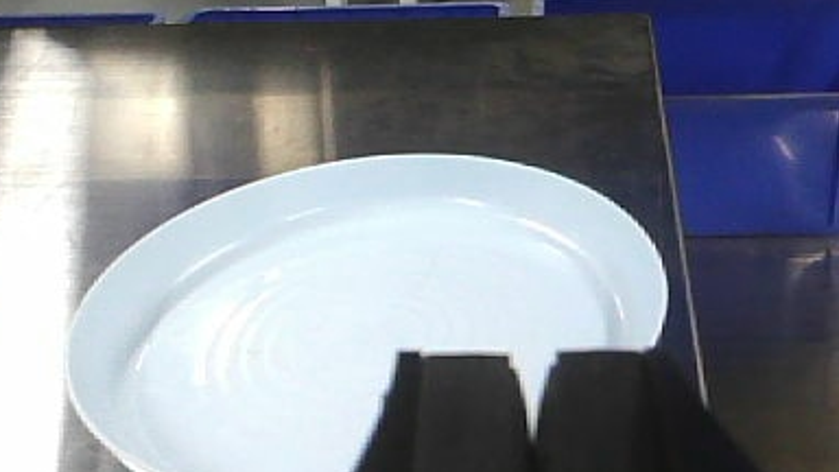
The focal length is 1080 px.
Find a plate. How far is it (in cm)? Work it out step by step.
Pixel: (237, 339)
Edges: (108, 446), (587, 188)
Span in pixels = sqrt((587 - 108)**2 + (446 - 188)**2) = 544 px
True span ~ 18.1 cm
Depth = focal length * true span / span in pixels = 1080 * 18.1 / 544 = 35.9 cm
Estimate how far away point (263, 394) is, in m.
0.332
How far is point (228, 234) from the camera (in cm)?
40.0
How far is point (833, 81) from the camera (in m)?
1.230
